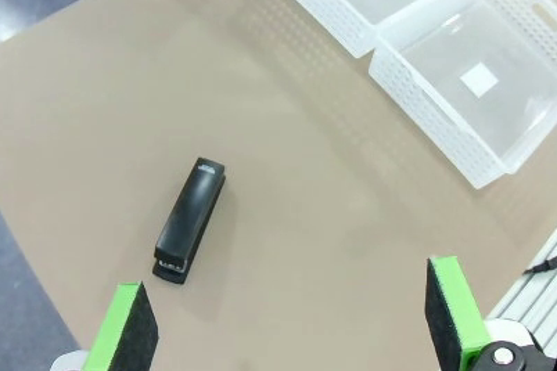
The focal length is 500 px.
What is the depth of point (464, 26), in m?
0.65
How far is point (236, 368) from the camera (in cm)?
43.2
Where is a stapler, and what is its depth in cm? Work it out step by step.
Position in the image: (190, 219)
Endpoints: (164, 278), (211, 161)
Apparent size = sqrt((211 - 164)**2 + (278 - 161)**2) = 126 px
Physical size ~ 11.9 cm
Distance from the camera = focal length * physical size / apparent size = 500 * 11.9 / 126 = 47.2 cm
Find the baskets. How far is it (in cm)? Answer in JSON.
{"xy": [485, 74], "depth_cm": 61.1}
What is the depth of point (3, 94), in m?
0.54
